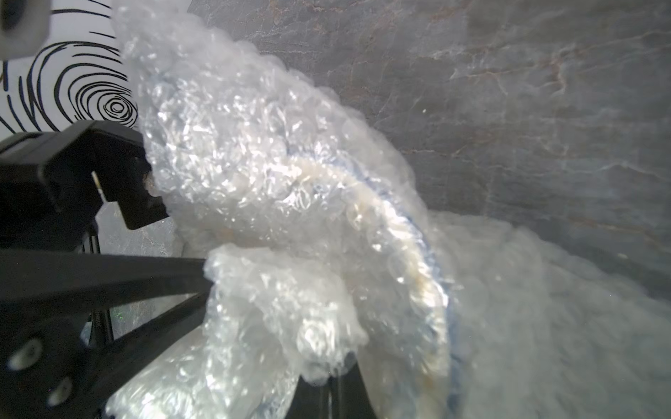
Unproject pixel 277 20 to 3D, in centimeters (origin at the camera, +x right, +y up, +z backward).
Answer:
(-6.0, 18.3, -24.3)

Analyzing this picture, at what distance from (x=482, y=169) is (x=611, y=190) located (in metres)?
0.04

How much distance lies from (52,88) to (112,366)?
566 mm

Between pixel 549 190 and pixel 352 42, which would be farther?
pixel 352 42

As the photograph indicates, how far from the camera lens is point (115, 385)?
0.09 meters

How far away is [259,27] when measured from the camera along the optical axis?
0.852 feet

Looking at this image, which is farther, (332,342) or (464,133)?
(464,133)

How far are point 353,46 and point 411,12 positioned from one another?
4.3 cm

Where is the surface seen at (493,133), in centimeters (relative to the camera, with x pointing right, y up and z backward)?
(7.7, 3.5, -11.9)

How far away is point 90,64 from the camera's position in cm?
40.7

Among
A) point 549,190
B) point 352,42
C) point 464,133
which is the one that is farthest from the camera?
point 352,42

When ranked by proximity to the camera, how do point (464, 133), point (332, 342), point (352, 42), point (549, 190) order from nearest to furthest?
point (332, 342) → point (549, 190) → point (464, 133) → point (352, 42)

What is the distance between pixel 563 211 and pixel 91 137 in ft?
0.72

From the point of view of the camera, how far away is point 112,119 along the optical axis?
45.6 cm

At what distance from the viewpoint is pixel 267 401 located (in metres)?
0.10

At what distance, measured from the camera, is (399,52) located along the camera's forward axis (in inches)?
6.19

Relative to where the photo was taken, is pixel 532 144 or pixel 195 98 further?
pixel 532 144

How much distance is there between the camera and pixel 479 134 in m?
0.12

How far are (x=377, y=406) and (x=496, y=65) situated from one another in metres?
0.16

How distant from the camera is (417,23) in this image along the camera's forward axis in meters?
0.15

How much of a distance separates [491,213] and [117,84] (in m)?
0.63

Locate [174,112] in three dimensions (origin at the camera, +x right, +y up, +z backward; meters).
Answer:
(-0.057, 0.032, -0.082)

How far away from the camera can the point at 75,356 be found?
3.05 inches
